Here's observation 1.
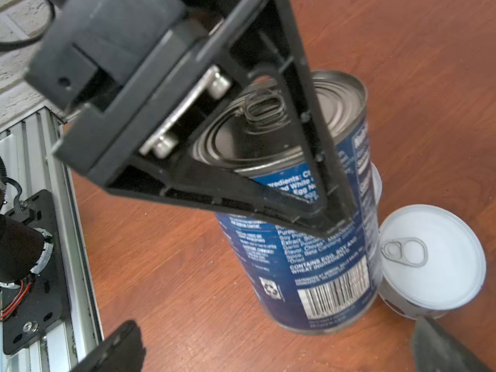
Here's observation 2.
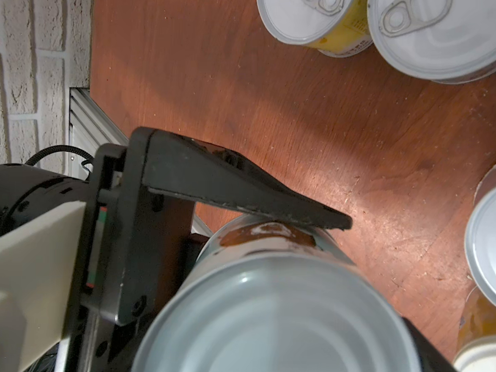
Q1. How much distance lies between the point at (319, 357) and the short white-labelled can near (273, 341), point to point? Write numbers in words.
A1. one centimetre

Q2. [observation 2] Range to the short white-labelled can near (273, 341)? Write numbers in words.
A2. seven centimetres

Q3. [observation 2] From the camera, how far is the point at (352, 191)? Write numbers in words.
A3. twenty-three centimetres

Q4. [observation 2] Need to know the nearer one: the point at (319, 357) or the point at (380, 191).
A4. the point at (319, 357)

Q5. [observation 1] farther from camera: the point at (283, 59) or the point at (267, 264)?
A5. the point at (267, 264)

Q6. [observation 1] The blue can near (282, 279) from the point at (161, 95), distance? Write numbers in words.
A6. ten centimetres

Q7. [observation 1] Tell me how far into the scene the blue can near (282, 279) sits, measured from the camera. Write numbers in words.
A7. thirteen centimetres

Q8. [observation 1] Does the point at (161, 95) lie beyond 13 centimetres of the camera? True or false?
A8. false

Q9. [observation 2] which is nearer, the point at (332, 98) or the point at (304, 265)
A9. the point at (304, 265)

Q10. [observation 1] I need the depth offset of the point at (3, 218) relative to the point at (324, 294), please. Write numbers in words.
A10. twenty-two centimetres

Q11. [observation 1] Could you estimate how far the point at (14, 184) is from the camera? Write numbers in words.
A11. forty-one centimetres

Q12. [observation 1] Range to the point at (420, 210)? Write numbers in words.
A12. twenty-two centimetres

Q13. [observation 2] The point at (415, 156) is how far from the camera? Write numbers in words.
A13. nineteen centimetres

